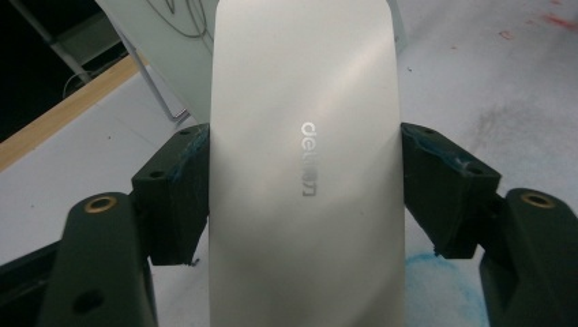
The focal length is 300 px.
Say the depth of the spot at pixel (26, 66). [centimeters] around 128.2 cm
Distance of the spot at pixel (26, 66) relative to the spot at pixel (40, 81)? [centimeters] around 7.5 cm
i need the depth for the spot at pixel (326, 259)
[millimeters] around 89 mm
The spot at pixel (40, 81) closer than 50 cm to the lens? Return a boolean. false
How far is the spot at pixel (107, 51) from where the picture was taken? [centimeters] around 146.5 cm
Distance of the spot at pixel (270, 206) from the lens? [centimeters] around 9.0 cm
